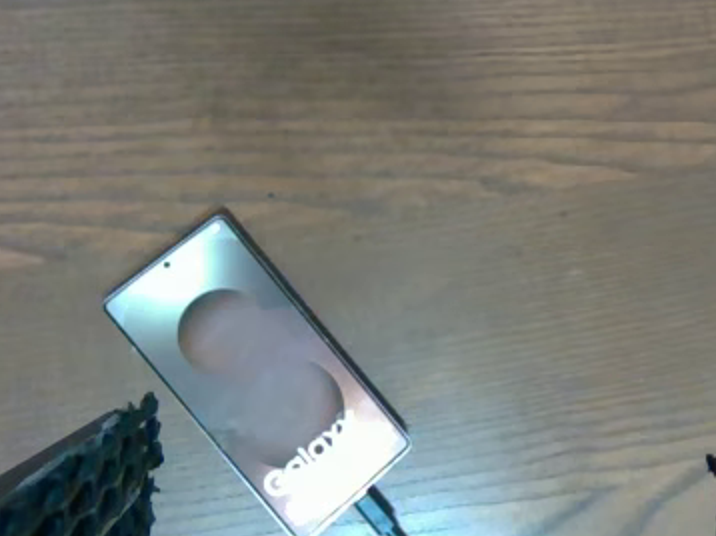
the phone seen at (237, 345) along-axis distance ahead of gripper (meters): 0.208
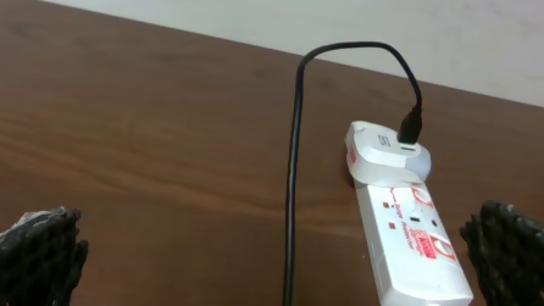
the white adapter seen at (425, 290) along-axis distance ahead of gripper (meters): 0.116
